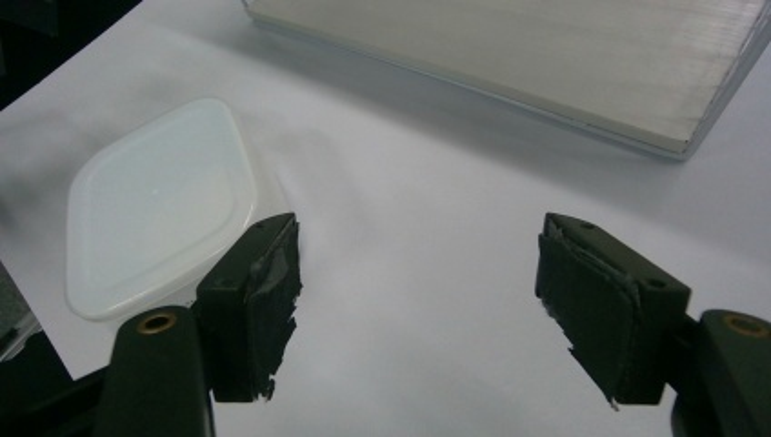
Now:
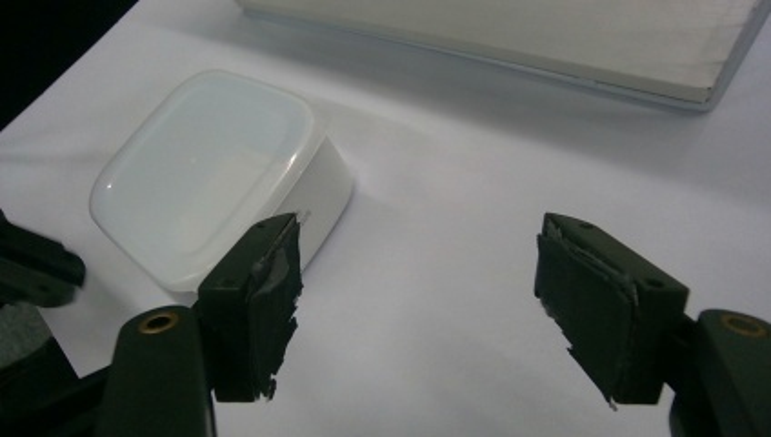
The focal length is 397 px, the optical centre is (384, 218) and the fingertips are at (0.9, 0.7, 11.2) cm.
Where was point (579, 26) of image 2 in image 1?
[574, 72]
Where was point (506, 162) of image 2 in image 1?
[501, 191]
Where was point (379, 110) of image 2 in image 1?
[384, 132]
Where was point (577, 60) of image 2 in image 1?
[571, 104]
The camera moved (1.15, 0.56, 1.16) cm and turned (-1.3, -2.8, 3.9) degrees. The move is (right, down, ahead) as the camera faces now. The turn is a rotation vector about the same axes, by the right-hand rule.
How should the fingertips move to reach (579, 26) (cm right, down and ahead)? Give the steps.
Match in image 1: (574, 72)
Lens distortion: small, but the shift is too small to rely on once the turn is undone
Depth ≈ 22.8 cm
Right of the camera = (x − centre x) × depth / focal length = (579 − 384) × 22.8 / 397 = 11.2 cm
Down from the camera = (y − centre y) × depth / focal length = (26 − 218) × 22.8 / 397 = -11.0 cm
Offset = (right, down, depth) − fingertips = (11.2, -11.0, 22.8) − (0.9, 0.7, 11.2) = (10.3, -11.7, 11.6) cm
If I closed now, would that point be between the fingertips? no
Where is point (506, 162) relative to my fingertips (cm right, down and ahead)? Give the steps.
Match in image 1: (501, 191)
Lens distortion: small
Corrected for the turn = (501, 191) rotated by (1.3, 2.8, -3.9) degrees = (520, 173)
Shift in x = 520 − 506 = 14 px
Pixels from centre = 520 − 384 = 136 px
Depth = (focal length × move right − pixels from centre × move ahead) / shift = (397 × 1.15 − 136 × 1.16) / 14 = (456.55 − 157.76) / 14 = 298.79 / 14 = 21.3 cm
Right of the camera = (x − centre x) × depth / focal length = (506 − 384) × 21.3 / 397 = 6.5 cm
Down from the camera = (y − centre y) × depth / focal length = (162 − 218) × 21.3 / 397 = -3.0 cm
Offset = (right, down, depth) − fingertips = (6.5, -3.0, 21.3) − (0.9, 0.7, 11.2) = (5.6, -3.7, 10.1) cm
If I closed now, would that point be between the fingertips? no
